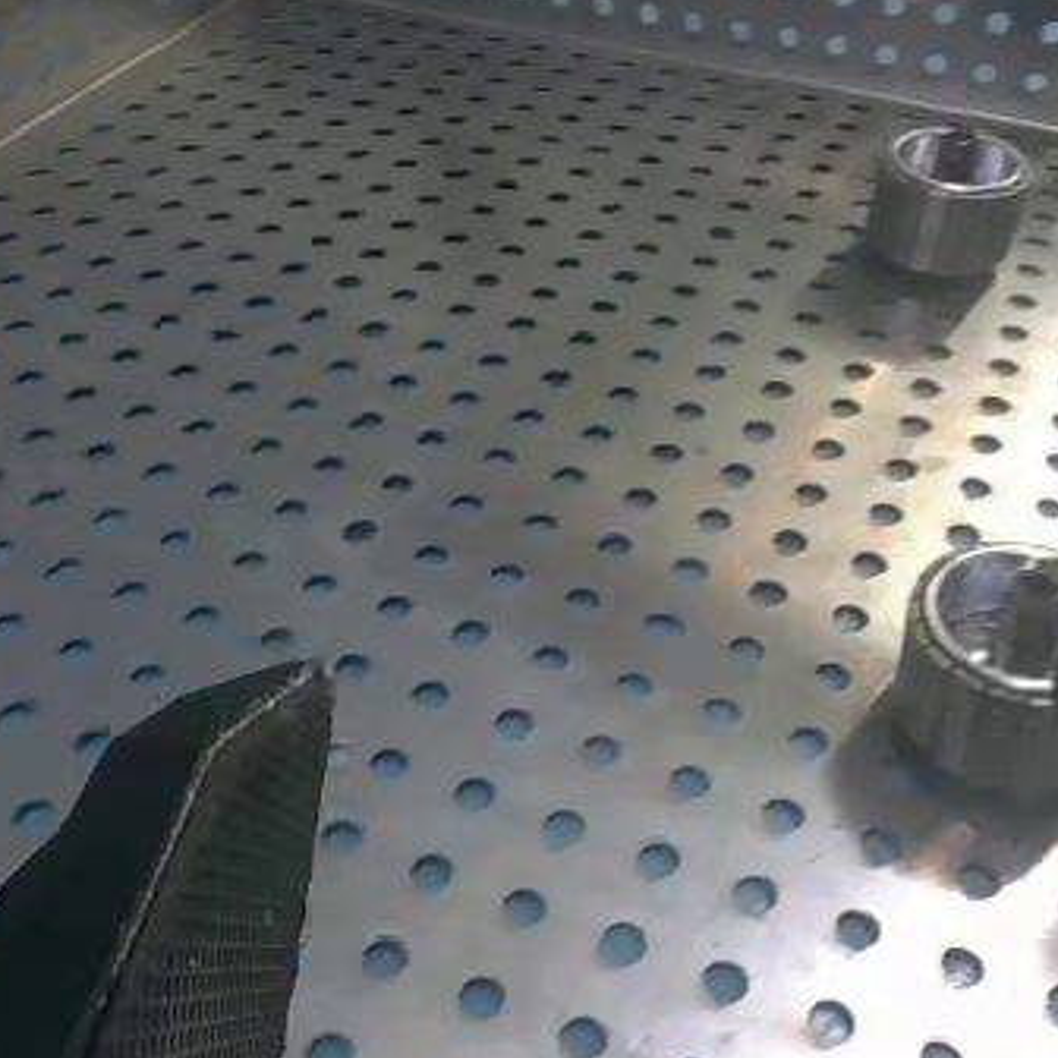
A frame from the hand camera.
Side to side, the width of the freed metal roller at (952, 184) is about three centimetres.
